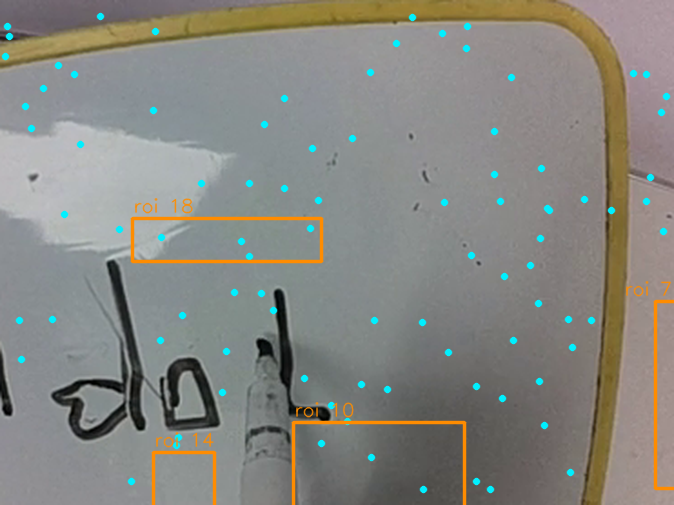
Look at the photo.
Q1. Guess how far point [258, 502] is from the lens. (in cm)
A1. 9.5 centimetres

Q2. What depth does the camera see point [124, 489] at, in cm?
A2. 14.0 centimetres

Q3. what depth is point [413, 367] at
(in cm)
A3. 13.7 centimetres

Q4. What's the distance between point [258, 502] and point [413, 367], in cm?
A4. 5.3 centimetres

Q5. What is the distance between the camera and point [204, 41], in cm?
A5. 12.2 centimetres

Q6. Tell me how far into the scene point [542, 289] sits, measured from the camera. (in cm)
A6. 13.4 centimetres

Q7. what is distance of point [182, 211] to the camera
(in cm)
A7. 12.8 centimetres

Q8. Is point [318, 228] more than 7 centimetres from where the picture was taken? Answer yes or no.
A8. yes

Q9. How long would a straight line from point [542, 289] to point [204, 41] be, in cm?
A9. 9.0 centimetres

